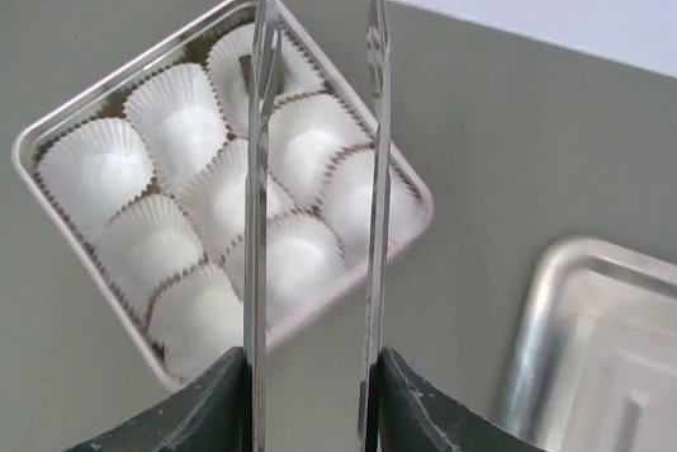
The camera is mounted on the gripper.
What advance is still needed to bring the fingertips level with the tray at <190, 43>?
24 cm
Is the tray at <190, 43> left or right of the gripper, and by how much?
left by 8 cm
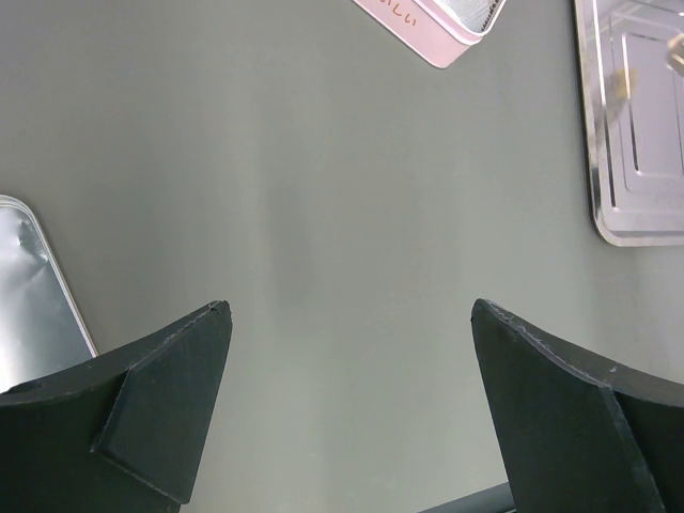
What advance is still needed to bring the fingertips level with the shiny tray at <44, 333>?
5 cm
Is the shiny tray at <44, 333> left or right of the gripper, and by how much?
left by 20 cm
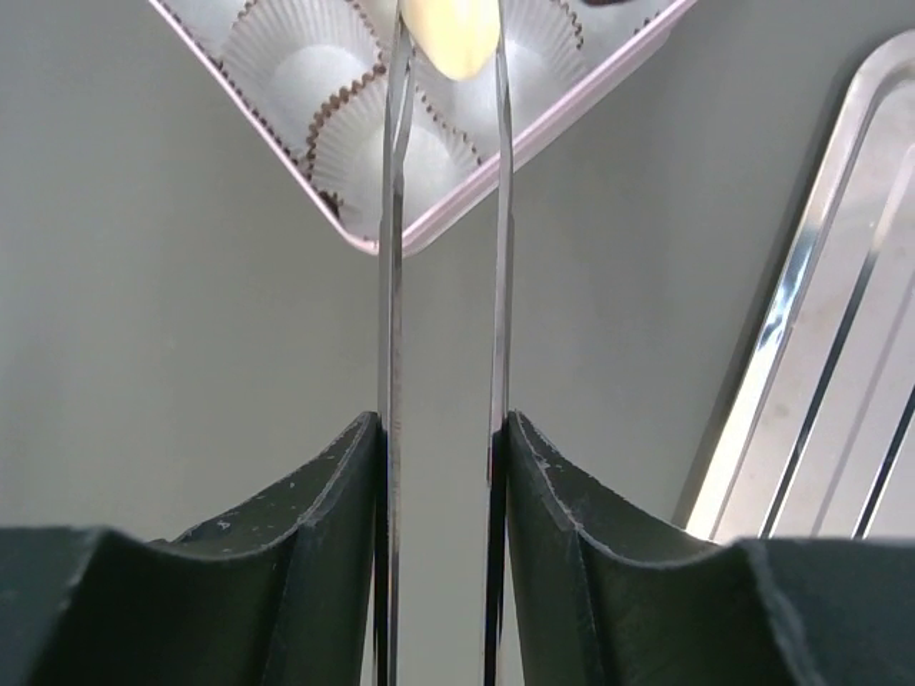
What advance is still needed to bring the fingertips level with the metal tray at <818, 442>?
6 cm
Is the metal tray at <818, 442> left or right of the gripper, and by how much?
right by 18 cm
